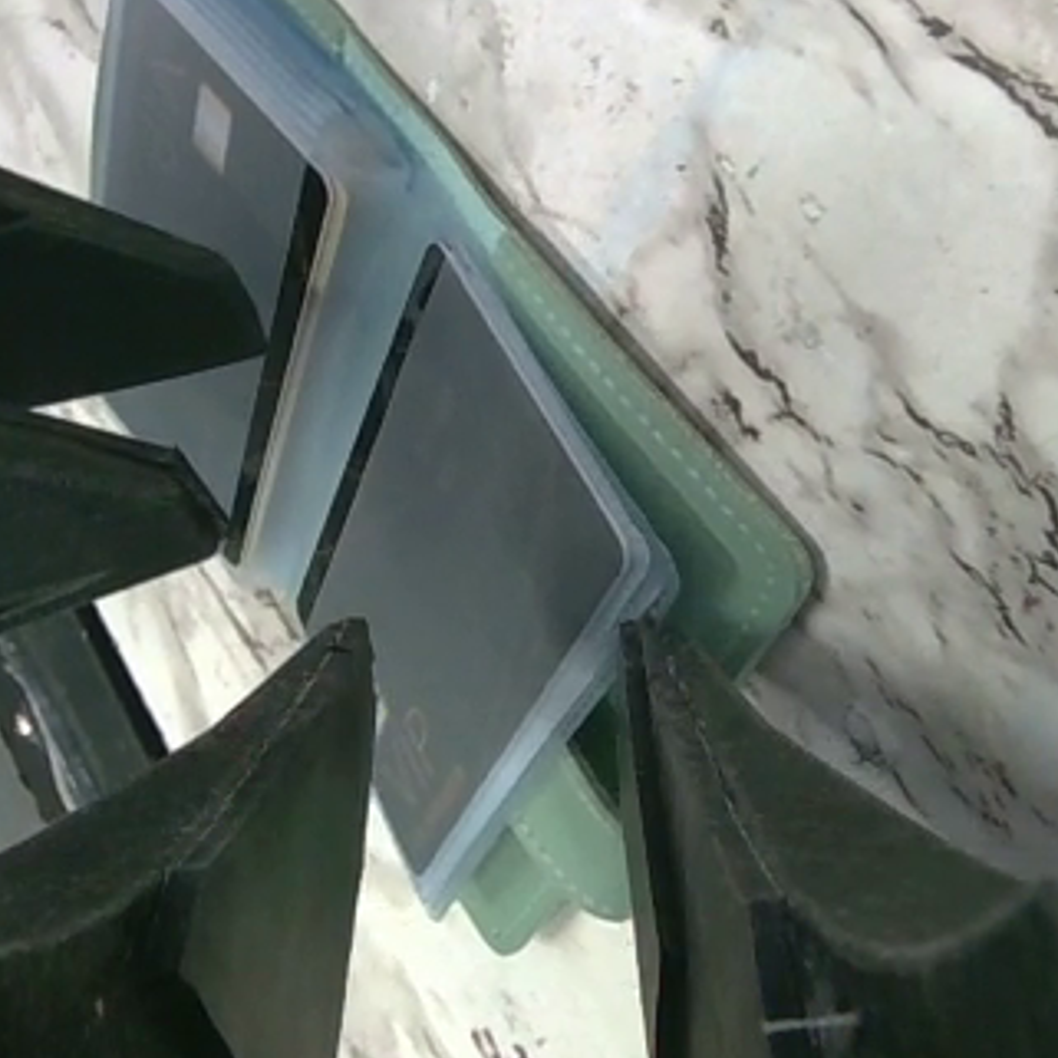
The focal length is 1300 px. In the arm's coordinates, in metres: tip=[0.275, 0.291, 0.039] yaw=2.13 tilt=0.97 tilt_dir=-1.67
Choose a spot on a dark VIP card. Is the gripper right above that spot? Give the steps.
Dark VIP card: pixel (199, 166)
Where the gripper would land: (588, 615)
Gap right in the picture ≈ -0.084 m
Gap up in the picture ≈ 0.048 m
Picture right, in the arm's axes = (cos(yaw), sin(yaw)) = (cos(2.13), sin(2.13)) = (-0.531, 0.848)
Picture up, in the arm's axes = (-sin(yaw), cos(yaw)) = (-0.848, -0.531)
Move = gap right × picture right + gap up × picture up = -0.084 × (-0.531, 0.848) + 0.048 × (-0.848, -0.531) = (0.004, -0.097) m
Target = tip + move = (0.275, 0.291) + (0.004, -0.097) = (0.279, 0.194) m
Length of the move = √(0.004² + (-0.097)²) = 0.097 m
Lined up (within 0.02 m)? 0.097 ≥ 0.02, so no
